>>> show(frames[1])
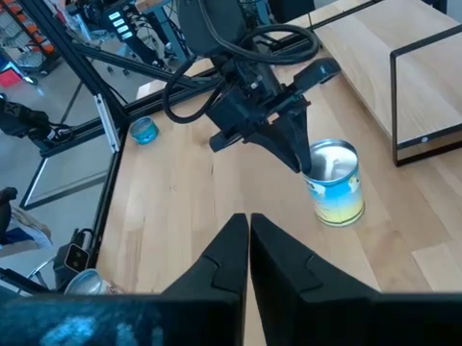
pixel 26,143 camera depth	3.267 m
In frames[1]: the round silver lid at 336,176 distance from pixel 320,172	0.019 m
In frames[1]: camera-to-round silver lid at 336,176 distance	0.361 m
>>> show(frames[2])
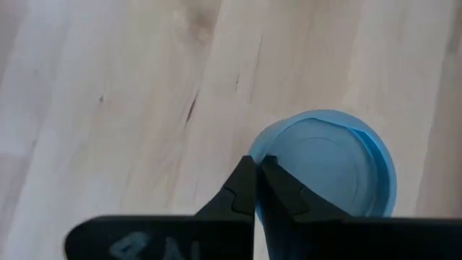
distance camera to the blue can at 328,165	0.109 m
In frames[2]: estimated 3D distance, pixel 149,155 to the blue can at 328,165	0.170 m
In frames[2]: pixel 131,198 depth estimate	0.223 m
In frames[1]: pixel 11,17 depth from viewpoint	4.492 m
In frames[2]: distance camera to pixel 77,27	0.230 m
